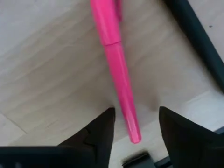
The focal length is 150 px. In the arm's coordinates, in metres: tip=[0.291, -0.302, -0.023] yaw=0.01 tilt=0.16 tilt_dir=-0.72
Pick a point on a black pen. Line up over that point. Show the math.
Black pen: pixel (201, 44)
Where the gripper would land: (134, 112)
Error right in the image ~ 0.040 m
Error up in the image ~ 0.047 m
Image right, in the arm's axes = (cos(yaw), sin(yaw)) = (cos(0.01), sin(0.01)) = (1.000, 0.010)
Image up, in the arm's axes = (-sin(yaw), cos(yaw)) = (-0.010, 1.000)
Move = error right * image right + error up * image up = 0.040 * (1.000, 0.010) + 0.047 * (-0.010, 1.000) = (0.040, 0.047) m
New position = tip + move = (0.291, -0.302) + (0.040, 0.047) = (0.331, -0.255) m
Distance to move = sqrt(0.040**2 + 0.047**2) = 0.062 m
Lined up before moving (within 0.02 m)? 0.062 >= 0.02, so no
